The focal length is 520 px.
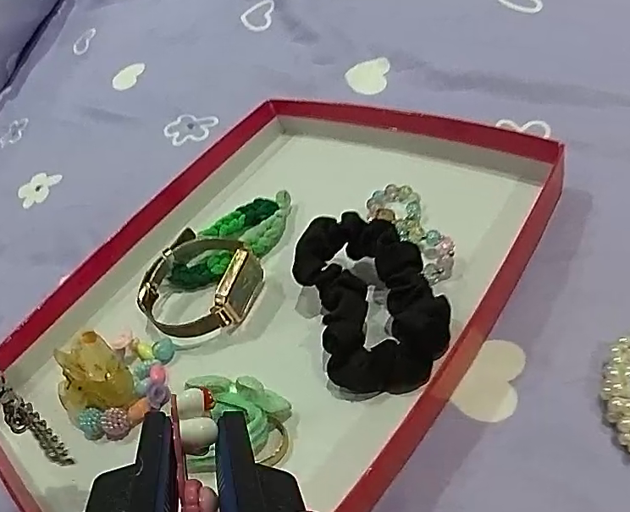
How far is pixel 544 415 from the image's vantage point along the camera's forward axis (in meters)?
0.181

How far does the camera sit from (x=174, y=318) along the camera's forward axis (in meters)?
0.269

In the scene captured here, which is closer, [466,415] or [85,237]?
[466,415]

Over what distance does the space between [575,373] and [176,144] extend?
310 millimetres

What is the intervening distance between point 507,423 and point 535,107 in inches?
8.04

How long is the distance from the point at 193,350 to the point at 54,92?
1.358 feet

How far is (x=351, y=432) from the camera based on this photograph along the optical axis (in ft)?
0.645

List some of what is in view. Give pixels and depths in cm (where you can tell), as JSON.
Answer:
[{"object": "black scrunchie", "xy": [381, 305], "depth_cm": 23.8}, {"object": "chain", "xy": [8, 402]}, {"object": "tray", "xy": [521, 245], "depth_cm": 21.4}]

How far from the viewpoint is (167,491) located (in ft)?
0.294

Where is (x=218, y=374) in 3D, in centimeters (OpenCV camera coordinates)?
(-4.4, 5.5, 23.6)

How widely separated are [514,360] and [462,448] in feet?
0.143

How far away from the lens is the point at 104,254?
0.291 metres

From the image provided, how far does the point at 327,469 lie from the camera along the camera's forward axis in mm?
188

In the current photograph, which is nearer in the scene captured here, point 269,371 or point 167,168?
point 269,371

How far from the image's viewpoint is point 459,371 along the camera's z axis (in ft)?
0.634

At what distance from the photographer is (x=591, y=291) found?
0.694ft

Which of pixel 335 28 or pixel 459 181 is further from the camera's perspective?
pixel 335 28

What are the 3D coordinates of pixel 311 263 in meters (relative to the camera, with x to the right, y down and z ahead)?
(-0.002, 0.003, 0.237)
